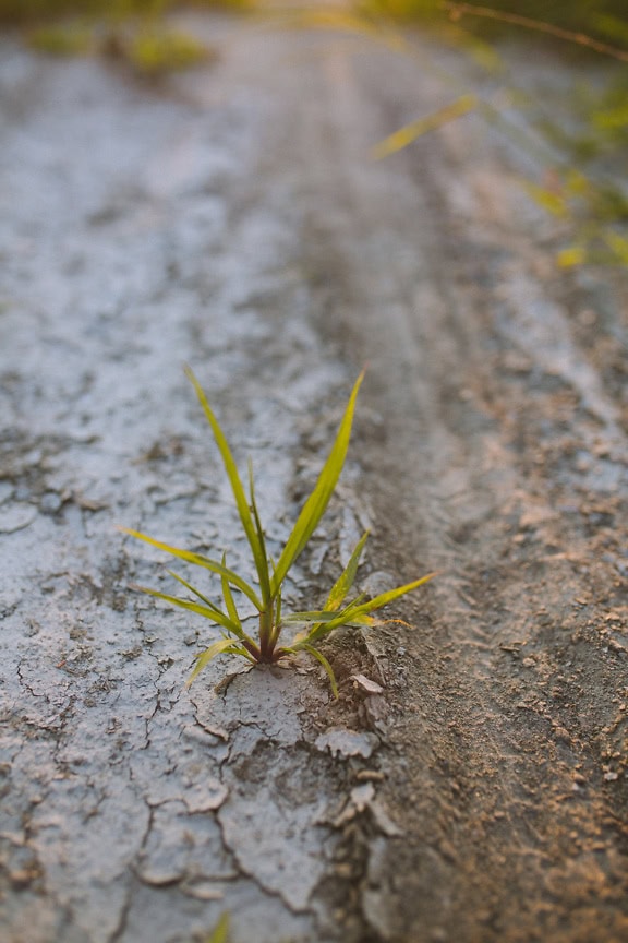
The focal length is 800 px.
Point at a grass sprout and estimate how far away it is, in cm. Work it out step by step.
Position in the image: (274, 571)
Endpoints: (270, 663), (362, 374)
Apparent span = √((362 − 270)² + (663 − 374)²) = 303 px
Real span ≈ 14.4 cm
Distance from the camera = focal length × real span / apparent span = 800 × 14.4 / 303 = 38.0 cm
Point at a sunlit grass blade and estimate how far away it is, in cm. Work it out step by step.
Position in the image: (236, 489)
Endpoints: (188, 367), (268, 598)
Apparent span = √((268 − 188)² + (598 − 367)²) = 244 px
Real span ≈ 11.2 cm
Distance from the camera = focal length × real span / apparent span = 800 × 11.2 / 244 = 36.7 cm
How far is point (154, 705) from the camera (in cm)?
38.5
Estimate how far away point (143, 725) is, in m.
0.377
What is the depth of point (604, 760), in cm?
37.4
